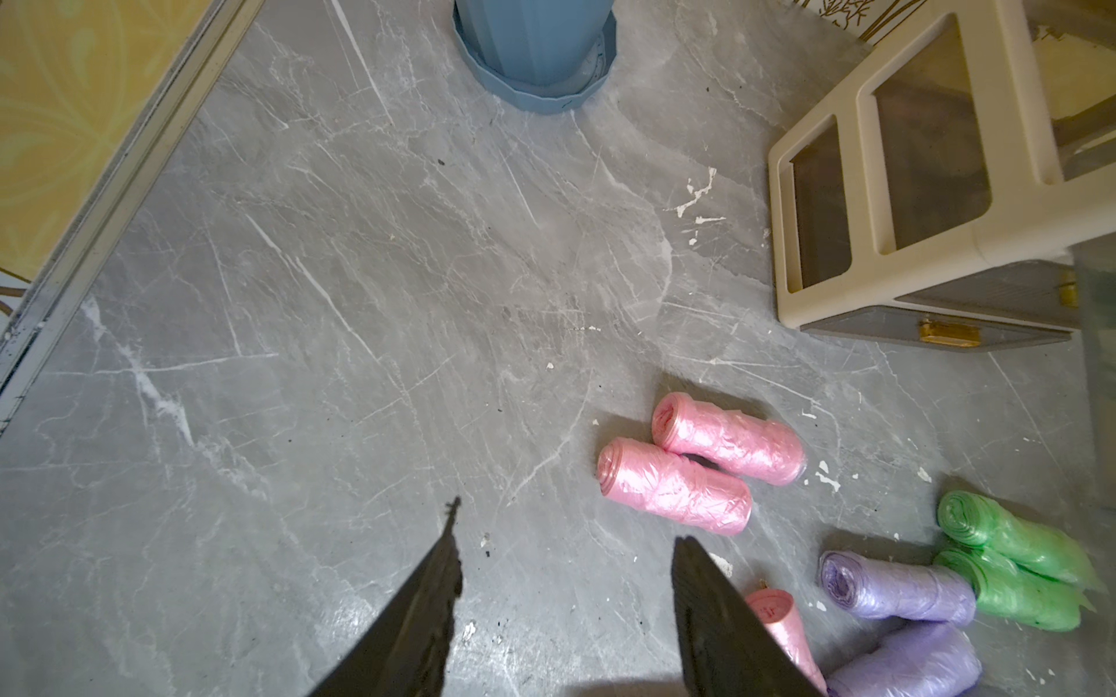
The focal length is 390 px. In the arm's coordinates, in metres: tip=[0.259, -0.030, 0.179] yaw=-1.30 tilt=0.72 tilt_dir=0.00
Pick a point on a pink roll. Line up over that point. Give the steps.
Pink roll: at (648, 477)
Going straight down, the gripper lands at: (502, 480)
Offset right in the picture ≈ 0.088 m
Offset up in the picture ≈ 0.003 m
Picture right, in the arm's axes = (cos(yaw), sin(yaw)) = (cos(-1.30), sin(-1.30)) = (0.267, -0.964)
Picture up, in the arm's axes = (-sin(yaw), cos(yaw)) = (0.964, 0.267)
Move = offset right * picture right + offset up * picture up = 0.088 * (0.267, -0.964) + 0.003 * (0.964, 0.267) = (0.026, -0.084) m
Goal = tip + move = (0.259, -0.030) + (0.026, -0.084) = (0.285, -0.114) m
Length of the move = sqrt(0.026^2 + (-0.084)^2) = 0.088 m
Already lined up (within 0.02 m)? 0.088 >= 0.02, so no
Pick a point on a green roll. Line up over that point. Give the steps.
Green roll: at (1020, 596)
Going straight down, the gripper lands at: (502, 480)
Offset right in the picture ≈ 0.376 m
Offset up in the picture ≈ -0.084 m
Picture right, in the arm's axes = (cos(yaw), sin(yaw)) = (cos(-1.30), sin(-1.30)) = (0.267, -0.964)
Picture up, in the arm's axes = (-sin(yaw), cos(yaw)) = (0.964, 0.267)
Move = offset right * picture right + offset up * picture up = 0.376 * (0.267, -0.964) + (-0.084) * (0.964, 0.267) = (0.019, -0.385) m
Goal = tip + move = (0.259, -0.030) + (0.019, -0.385) = (0.278, -0.415) m
Length of the move = sqrt(0.019^2 + (-0.385)^2) = 0.385 m
Already lined up (within 0.02 m)? 0.385 >= 0.02, so no
